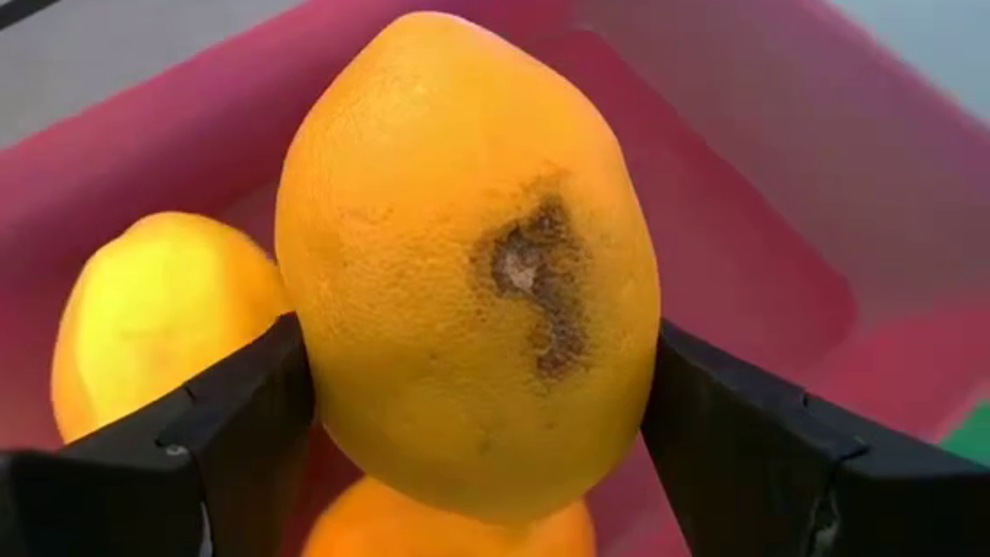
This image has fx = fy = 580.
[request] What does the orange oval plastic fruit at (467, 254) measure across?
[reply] About 5.6 centimetres
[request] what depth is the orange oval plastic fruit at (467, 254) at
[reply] About 8.1 centimetres
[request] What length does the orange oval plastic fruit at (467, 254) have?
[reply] About 8.4 centimetres
